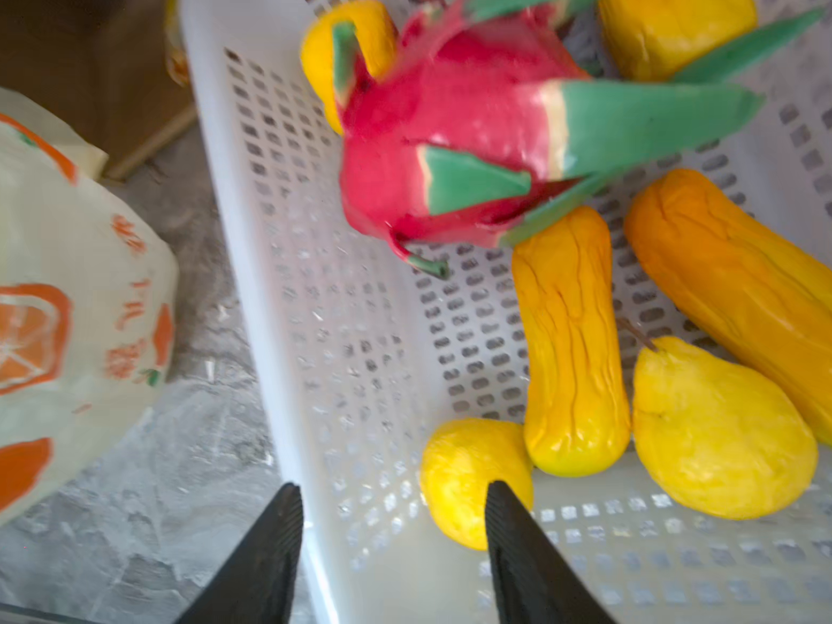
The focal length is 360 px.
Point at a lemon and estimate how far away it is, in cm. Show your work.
Location: (464, 478)
Edge pixels: (420, 484), (532, 484)
Apparent size = 532 − 420 = 112 px
Physical size ≈ 5.3 cm
Depth = focal length × physical size / apparent size = 360 × 5.3 / 112 = 17.0 cm
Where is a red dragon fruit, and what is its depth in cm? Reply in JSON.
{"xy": [459, 138], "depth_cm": 13.2}
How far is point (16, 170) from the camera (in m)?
0.165
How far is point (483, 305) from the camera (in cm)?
21.8
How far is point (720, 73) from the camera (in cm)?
13.3
